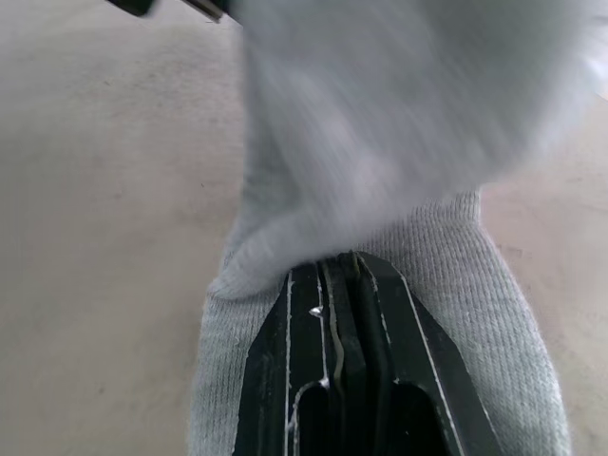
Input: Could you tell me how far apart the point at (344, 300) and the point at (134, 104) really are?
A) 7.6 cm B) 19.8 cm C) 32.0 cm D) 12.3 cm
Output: D) 12.3 cm
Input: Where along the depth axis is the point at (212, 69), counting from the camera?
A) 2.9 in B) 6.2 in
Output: B) 6.2 in
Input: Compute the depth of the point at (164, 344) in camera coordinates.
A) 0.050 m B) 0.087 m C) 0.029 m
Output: B) 0.087 m
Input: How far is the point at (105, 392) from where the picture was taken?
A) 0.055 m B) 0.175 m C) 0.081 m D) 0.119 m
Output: C) 0.081 m
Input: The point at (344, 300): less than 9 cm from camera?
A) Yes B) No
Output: A) Yes
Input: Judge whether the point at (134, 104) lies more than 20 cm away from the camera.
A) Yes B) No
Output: B) No
